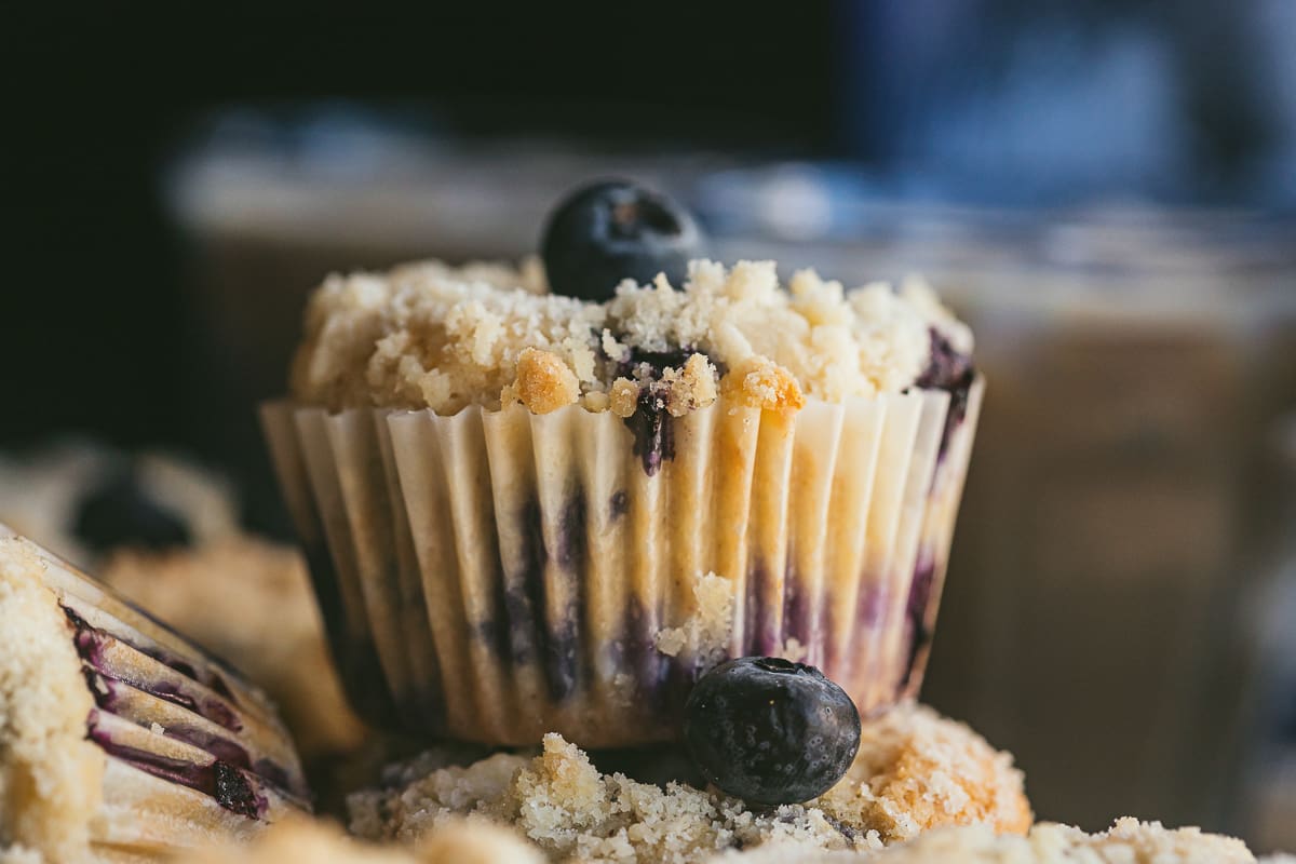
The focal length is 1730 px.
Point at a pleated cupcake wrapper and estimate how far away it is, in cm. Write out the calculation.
Location: (615, 552)
Edges: (313, 572), (952, 531)
Size in pixels = √((952 − 313)² + (572 − 531)²) = 640 px
True size ≈ 6.1 cm
Distance = focal length × true size / size in pixels = 1730 × 6.1 / 640 = 16.5 cm
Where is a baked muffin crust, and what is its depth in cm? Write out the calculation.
Location: (613, 338)
Edges: (302, 343), (971, 338)
Size in pixels = √((971 − 302)² + (343 − 338)²) = 669 px
True size ≈ 6.4 cm
Distance = focal length × true size / size in pixels = 1730 × 6.4 / 669 = 16.6 cm
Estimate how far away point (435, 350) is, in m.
0.17
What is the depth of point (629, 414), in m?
0.16
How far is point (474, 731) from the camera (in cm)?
17.1
